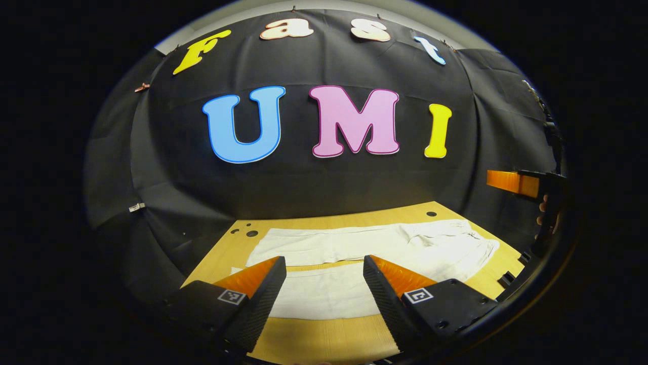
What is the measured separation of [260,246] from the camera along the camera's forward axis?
0.532 meters

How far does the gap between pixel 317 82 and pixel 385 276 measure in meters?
0.612

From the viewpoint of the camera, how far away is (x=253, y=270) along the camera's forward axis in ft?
0.361

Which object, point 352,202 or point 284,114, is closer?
point 284,114

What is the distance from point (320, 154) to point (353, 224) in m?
0.358

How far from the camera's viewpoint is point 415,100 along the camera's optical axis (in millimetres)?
507

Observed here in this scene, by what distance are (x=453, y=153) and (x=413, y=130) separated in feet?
1.016

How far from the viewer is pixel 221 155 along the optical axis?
0.517 meters

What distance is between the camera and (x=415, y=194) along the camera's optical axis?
72.0 cm

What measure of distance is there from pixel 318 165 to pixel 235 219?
21.10 inches

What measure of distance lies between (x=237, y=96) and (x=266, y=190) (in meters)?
0.446

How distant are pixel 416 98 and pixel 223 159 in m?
0.831

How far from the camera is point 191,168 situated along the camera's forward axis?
52.5 cm

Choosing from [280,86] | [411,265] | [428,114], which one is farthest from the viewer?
[428,114]

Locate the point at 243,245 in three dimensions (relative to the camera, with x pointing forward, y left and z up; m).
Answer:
(0.535, 0.312, -0.260)

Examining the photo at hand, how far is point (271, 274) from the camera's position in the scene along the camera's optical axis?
0.357 ft

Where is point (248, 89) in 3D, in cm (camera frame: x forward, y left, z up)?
(43.7, 27.0, 39.2)

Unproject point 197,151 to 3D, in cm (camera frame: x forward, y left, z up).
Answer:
(49.9, 51.3, 15.8)

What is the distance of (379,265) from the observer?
122mm

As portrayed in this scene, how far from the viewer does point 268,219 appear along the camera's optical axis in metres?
0.741

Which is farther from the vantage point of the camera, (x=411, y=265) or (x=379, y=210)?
(x=379, y=210)

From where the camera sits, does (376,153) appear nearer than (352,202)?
Yes

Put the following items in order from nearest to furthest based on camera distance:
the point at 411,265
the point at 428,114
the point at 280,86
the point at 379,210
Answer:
the point at 411,265
the point at 280,86
the point at 428,114
the point at 379,210
